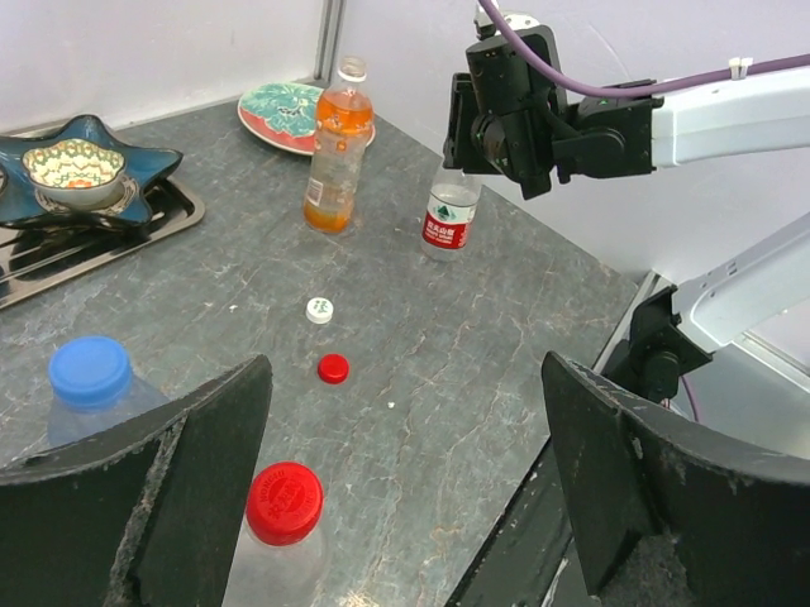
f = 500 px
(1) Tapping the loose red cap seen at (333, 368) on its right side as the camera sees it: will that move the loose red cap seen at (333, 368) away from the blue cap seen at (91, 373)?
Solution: No
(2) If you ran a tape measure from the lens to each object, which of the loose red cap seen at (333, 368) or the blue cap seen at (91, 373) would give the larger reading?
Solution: The loose red cap
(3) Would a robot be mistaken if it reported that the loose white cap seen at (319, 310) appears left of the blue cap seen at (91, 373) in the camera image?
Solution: Yes
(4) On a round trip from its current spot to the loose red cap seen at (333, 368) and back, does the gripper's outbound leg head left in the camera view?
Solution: Yes
